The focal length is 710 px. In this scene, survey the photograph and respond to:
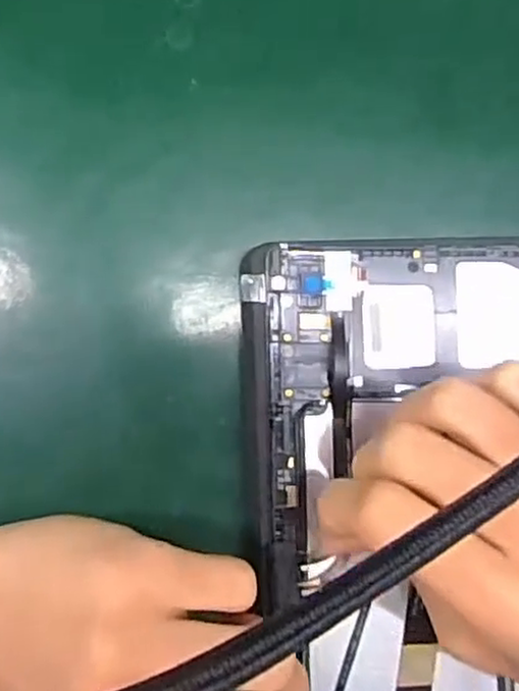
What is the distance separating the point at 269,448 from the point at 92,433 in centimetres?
7.6

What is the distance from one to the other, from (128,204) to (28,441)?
10.9 cm

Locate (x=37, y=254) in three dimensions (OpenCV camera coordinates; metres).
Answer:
(-0.096, -0.040, 0.297)

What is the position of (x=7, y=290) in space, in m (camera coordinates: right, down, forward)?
(-0.108, -0.024, 0.294)

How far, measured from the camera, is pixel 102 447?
0.298 metres

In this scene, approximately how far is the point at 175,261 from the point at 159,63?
0.292 ft

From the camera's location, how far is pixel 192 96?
0.995ft

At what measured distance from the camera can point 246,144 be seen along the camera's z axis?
308 millimetres

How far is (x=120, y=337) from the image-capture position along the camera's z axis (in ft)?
0.988

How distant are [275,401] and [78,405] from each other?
3.33 inches

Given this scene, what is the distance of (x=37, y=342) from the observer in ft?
0.973

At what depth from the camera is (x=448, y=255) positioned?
0.292 meters

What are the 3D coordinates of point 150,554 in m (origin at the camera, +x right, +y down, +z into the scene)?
(-0.035, 0.064, 0.228)

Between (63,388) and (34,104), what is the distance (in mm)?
127

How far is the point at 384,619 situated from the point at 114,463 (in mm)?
122

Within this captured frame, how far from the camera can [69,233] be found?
0.300 m

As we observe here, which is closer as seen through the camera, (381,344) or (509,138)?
(381,344)

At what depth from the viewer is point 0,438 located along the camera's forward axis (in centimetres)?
29.2

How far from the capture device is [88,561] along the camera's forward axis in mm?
232
